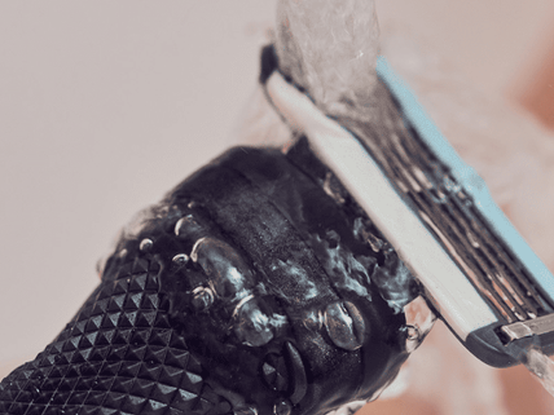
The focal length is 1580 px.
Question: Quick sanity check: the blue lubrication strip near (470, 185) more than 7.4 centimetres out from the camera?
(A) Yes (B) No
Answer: A

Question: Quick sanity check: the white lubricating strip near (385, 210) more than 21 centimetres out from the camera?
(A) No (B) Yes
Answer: A

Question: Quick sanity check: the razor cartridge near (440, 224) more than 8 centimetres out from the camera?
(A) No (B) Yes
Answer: B

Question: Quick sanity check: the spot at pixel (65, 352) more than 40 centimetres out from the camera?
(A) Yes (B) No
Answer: B

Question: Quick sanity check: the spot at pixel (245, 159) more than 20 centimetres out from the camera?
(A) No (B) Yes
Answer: A

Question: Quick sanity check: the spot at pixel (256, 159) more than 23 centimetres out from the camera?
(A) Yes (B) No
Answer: B

